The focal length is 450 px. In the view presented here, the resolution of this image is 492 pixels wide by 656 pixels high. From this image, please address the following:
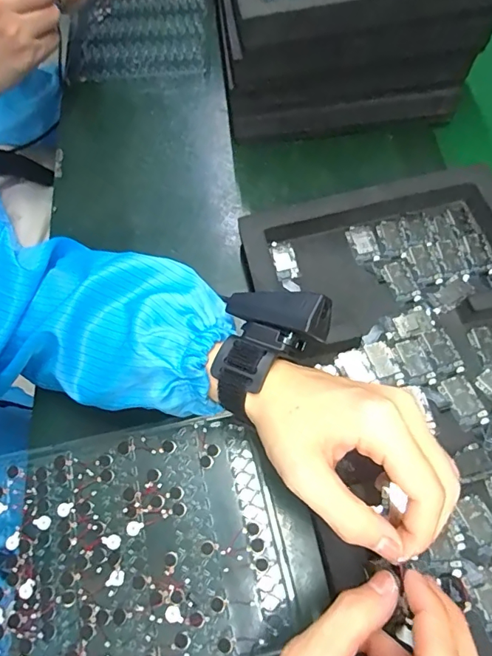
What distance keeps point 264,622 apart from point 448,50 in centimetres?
48.4

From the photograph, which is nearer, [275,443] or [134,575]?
[275,443]

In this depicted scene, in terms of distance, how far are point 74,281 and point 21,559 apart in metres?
0.206

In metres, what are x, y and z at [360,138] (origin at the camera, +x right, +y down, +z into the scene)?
(0.117, -0.196, 0.487)

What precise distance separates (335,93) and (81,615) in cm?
48.5

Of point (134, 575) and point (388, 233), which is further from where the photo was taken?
point (388, 233)

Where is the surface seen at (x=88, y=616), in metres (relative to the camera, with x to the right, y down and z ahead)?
(-0.108, 0.196, 0.291)

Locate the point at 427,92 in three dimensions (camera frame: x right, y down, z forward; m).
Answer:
(0.172, -0.226, 0.459)

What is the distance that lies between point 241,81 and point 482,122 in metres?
0.259

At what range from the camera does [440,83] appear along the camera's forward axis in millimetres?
453

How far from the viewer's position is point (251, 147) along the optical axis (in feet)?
1.557

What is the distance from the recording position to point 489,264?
1.280 feet

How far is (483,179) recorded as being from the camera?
400 mm

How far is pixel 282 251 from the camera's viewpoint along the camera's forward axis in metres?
0.408

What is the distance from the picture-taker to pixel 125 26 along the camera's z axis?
580mm

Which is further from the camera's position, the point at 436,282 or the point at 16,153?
the point at 16,153

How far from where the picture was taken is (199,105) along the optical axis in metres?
0.508

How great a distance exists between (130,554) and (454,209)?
1.271ft

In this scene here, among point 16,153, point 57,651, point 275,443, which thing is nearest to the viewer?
point 275,443

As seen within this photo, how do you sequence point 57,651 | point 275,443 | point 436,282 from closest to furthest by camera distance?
1. point 275,443
2. point 57,651
3. point 436,282

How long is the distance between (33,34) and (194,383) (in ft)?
1.175

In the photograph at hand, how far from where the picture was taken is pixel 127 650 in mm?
282

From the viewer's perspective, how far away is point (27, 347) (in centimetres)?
33.1
